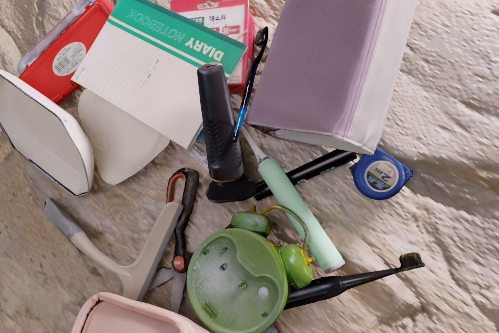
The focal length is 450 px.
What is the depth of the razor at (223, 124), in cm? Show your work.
Opposite edges: (220, 65), (231, 202)
Actual span parallel to the image plane ≈ 16.4 cm
Span in pixels = √((231 - 220)² + (202 - 65)²) = 137 px
Distance from the camera = focal length · actual span / span in pixels = 450 · 16.4 / 137 = 53.9 cm
